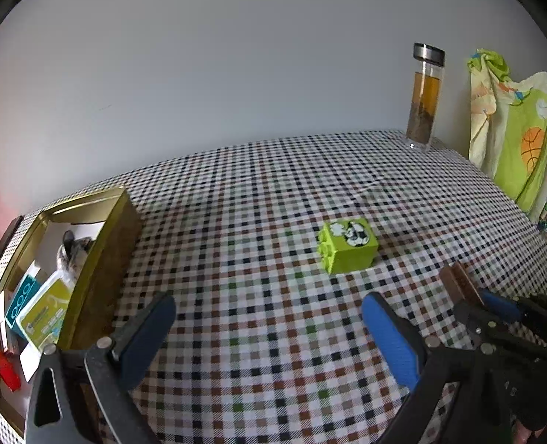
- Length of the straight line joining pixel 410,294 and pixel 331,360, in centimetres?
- approximately 8.7 centimetres
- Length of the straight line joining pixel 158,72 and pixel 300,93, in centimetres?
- approximately 24.5 centimetres
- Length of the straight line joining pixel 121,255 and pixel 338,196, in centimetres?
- approximately 24.3 centimetres
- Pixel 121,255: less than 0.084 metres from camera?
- no
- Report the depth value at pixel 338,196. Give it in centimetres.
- approximately 25.3 centimetres
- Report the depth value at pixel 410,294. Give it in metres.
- approximately 0.156 metres
